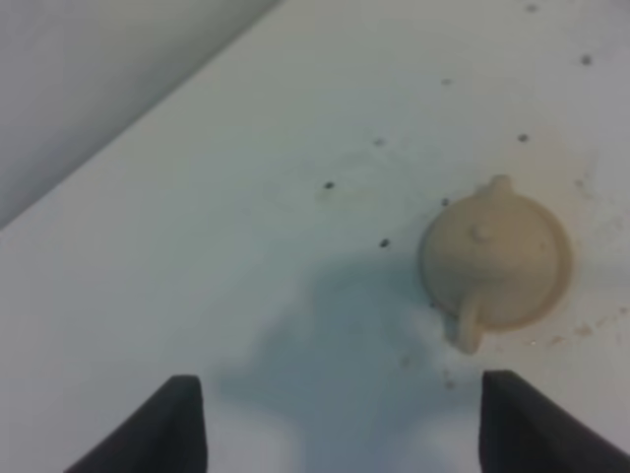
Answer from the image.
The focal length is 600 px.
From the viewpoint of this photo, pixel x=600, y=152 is 43.5 centimetres away.
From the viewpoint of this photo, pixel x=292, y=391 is 45.2 centimetres away.
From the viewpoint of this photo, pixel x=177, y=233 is 53.4 centimetres away.
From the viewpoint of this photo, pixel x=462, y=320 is 41.8 centimetres away.
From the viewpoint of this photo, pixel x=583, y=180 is 43.2 centimetres away.
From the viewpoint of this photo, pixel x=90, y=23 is 54.8 centimetres away.
